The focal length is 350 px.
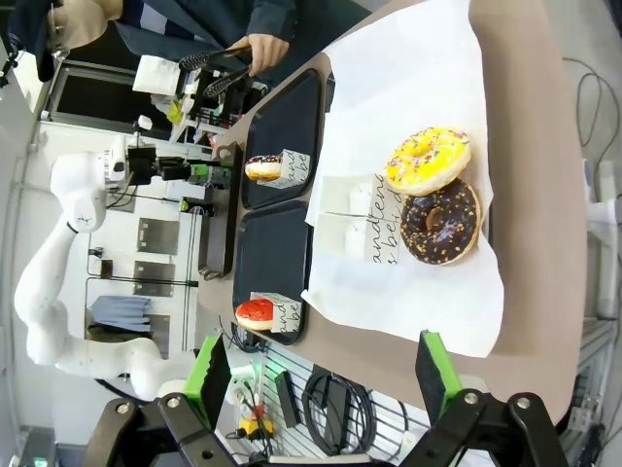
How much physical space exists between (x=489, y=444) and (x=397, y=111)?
0.423 meters

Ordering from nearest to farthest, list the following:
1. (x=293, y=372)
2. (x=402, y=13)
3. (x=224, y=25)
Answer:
(x=402, y=13) < (x=224, y=25) < (x=293, y=372)

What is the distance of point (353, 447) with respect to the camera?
0.657 metres

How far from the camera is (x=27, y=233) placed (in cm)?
265.5

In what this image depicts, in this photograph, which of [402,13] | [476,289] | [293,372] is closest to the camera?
[476,289]

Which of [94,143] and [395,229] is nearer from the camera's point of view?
[395,229]

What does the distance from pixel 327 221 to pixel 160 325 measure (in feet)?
10.760

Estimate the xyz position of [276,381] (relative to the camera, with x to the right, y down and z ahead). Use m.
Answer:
(-0.100, 0.400, 0.941)

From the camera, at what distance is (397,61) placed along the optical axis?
0.431 m

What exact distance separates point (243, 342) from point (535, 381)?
3.210ft

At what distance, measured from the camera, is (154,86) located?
2.099m

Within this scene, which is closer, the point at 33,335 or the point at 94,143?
the point at 33,335

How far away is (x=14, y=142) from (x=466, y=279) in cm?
358.6

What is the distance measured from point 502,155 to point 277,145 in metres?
0.532

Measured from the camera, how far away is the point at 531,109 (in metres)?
0.289

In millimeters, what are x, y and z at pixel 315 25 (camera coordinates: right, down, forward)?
(8, -485, 695)

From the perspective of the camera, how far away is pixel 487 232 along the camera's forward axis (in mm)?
309

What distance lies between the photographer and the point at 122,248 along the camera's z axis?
10.466ft

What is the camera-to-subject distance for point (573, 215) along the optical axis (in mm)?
251

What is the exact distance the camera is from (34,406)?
2.534 m

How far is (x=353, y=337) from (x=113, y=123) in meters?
3.753

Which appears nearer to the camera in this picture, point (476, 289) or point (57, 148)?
point (476, 289)

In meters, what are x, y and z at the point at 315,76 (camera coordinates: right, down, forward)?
(0.007, -0.324, 0.645)
